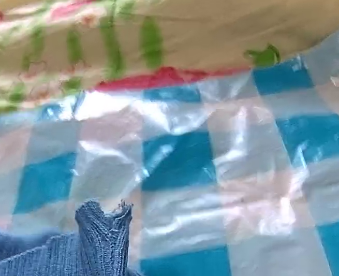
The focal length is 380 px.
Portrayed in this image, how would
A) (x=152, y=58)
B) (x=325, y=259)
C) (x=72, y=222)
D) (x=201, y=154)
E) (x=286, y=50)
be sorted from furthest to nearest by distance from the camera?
(x=152, y=58) > (x=286, y=50) > (x=201, y=154) > (x=72, y=222) > (x=325, y=259)

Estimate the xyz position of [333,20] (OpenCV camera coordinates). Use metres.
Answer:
(0.171, -0.126, 0.364)

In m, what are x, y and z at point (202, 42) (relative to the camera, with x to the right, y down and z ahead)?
(0.039, -0.109, 0.430)

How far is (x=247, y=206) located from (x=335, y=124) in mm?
112

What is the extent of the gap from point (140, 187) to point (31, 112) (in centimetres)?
18.6

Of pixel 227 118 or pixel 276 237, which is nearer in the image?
pixel 276 237

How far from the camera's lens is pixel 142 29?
1.512ft

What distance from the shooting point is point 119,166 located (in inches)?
12.00

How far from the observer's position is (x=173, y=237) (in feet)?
0.795

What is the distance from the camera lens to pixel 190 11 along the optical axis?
442mm

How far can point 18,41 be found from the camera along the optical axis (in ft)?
1.799

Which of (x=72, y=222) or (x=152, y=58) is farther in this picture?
(x=152, y=58)

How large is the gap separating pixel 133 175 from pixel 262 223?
4.22 inches

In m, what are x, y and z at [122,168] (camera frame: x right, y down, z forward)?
(-0.037, 0.024, 0.303)

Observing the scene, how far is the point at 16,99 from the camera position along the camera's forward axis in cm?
45.8

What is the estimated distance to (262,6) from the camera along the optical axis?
1.323 ft

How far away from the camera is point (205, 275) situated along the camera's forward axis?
0.705ft

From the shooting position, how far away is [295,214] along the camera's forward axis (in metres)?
0.233

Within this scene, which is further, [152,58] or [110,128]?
[152,58]

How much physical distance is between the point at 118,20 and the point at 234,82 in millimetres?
183

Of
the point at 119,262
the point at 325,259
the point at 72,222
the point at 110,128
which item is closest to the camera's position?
the point at 119,262

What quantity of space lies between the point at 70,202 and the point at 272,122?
0.577 feet

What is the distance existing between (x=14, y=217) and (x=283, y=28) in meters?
0.324
